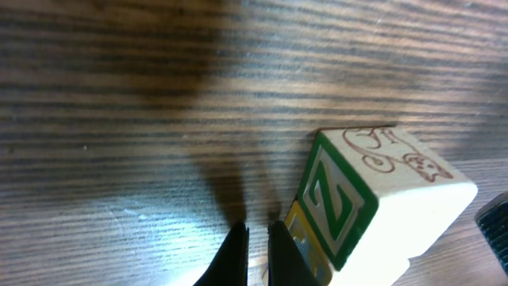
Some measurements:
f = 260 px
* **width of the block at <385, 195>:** 0.045 m
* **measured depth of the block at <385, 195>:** 0.056 m
